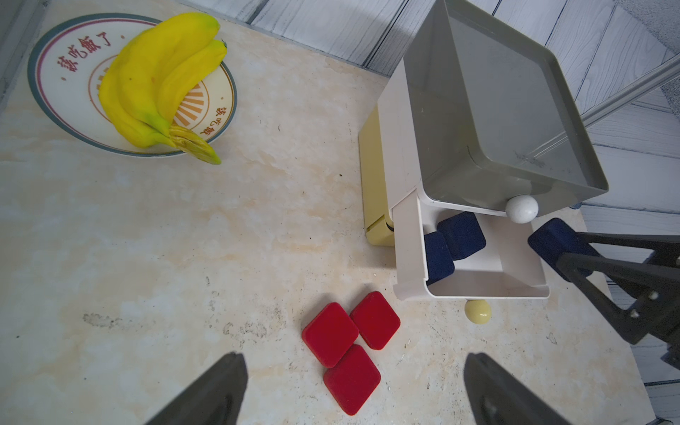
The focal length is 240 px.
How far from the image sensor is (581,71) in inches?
22.54

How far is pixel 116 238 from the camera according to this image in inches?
9.95

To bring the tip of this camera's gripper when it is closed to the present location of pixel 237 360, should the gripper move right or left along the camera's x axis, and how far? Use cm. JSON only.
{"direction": "left", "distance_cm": 4.1}

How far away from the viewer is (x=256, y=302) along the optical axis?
28.6cm

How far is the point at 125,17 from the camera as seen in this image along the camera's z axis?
30.9 centimetres

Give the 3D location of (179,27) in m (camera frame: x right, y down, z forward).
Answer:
(-0.196, -0.215, 0.276)

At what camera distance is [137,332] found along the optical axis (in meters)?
0.238

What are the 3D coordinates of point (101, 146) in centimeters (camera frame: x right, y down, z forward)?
(-26.8, -8.0, 25.7)

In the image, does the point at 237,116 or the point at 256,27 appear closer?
the point at 237,116

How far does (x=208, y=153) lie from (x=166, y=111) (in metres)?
0.080

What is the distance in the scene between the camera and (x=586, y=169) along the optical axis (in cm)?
26.5

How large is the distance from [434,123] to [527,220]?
133 mm

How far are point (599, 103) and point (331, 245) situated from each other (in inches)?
34.06

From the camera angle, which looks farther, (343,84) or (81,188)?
(343,84)

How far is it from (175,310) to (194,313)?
0.019 metres

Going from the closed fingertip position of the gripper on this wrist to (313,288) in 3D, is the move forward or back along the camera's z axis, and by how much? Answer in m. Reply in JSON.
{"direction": "forward", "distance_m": 0.223}

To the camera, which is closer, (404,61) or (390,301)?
(404,61)

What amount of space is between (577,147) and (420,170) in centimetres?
18.8

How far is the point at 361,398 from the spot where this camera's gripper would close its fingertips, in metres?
0.232

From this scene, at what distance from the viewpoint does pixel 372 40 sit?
0.467m

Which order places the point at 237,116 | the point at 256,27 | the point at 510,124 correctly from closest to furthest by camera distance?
the point at 510,124, the point at 237,116, the point at 256,27

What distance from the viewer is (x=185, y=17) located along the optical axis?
280 millimetres

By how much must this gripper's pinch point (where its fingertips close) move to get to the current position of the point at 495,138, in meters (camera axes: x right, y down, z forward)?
(0.133, -0.124, 0.120)

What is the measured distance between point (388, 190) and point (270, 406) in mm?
275

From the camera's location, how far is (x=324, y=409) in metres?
0.281

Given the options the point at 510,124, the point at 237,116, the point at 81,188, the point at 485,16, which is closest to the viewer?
the point at 510,124

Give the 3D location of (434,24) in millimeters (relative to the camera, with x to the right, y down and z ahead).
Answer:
(93, -204, 258)
